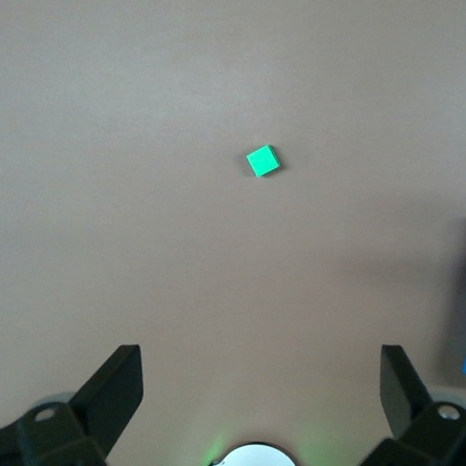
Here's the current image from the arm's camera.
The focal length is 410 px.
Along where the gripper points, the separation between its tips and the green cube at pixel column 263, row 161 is 16.9 inches.
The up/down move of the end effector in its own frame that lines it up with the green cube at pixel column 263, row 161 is 4.2 inches up.
